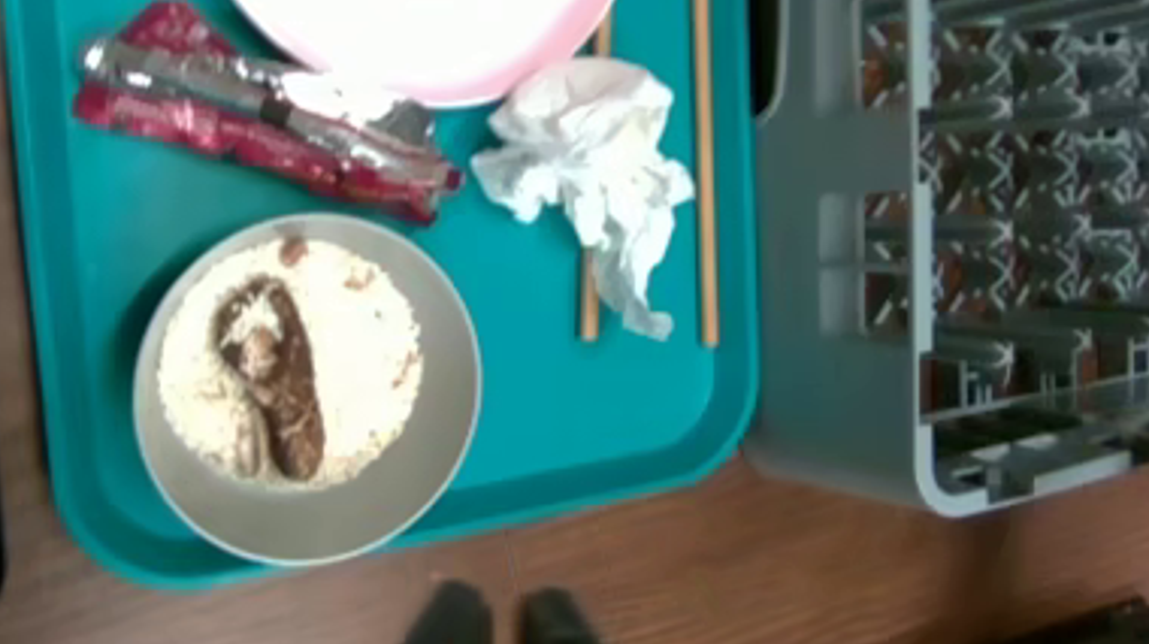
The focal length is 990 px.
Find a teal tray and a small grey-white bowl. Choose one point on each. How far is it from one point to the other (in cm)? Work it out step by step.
Teal tray: at (618, 412), depth: about 44.2 cm
Small grey-white bowl: at (291, 527), depth: about 34.7 cm
Gap across the image: about 12.9 cm
Depth gap = 44.2 - 34.7 = 9.5 cm
Total distance = sqrt(gap across the image^2 + depth gap^2) = sqrt(12.9^2 + 9.5^2) = 16.0 cm
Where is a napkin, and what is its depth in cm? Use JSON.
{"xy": [579, 158], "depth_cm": 38.8}
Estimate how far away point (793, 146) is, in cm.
43.1
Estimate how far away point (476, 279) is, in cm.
40.7
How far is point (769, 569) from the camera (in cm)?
49.0
